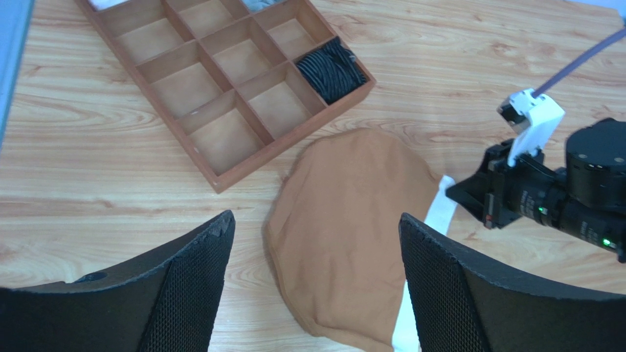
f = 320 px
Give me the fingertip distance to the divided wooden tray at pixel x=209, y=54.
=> 336 mm
